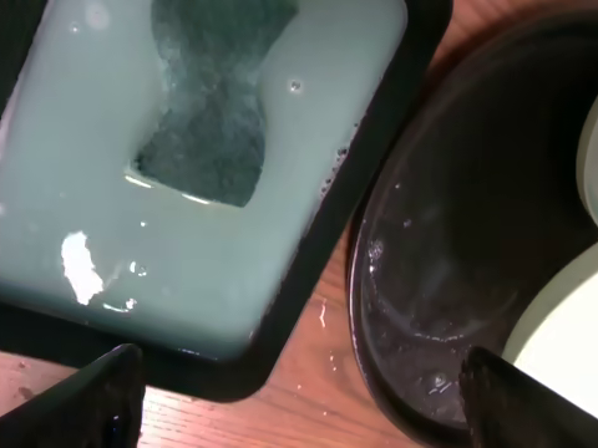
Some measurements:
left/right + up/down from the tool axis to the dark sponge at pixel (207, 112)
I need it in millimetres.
53 mm to the left, 29 mm up
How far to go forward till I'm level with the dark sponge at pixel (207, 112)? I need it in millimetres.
159 mm
